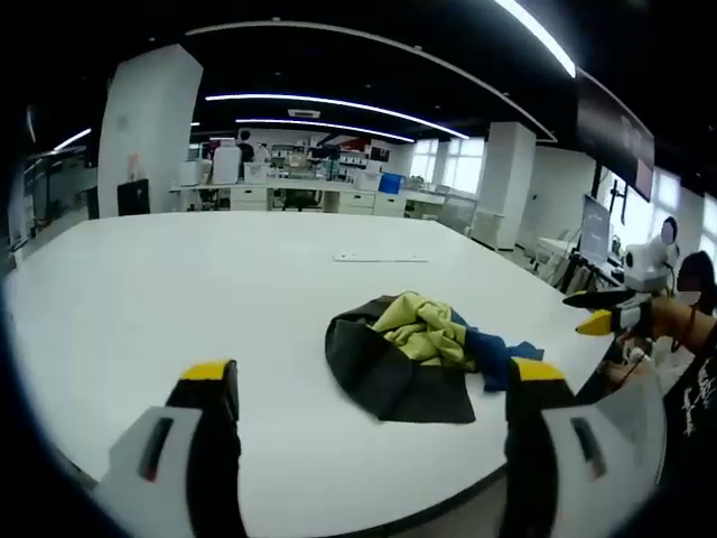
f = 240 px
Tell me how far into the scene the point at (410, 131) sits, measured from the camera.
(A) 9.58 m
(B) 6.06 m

B

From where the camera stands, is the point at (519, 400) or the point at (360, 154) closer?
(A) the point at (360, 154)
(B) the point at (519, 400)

B

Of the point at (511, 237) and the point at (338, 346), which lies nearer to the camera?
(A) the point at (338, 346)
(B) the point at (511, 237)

A

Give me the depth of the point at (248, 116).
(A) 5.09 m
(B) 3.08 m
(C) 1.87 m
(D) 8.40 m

A

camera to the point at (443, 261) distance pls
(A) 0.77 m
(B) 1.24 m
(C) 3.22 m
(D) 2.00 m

A

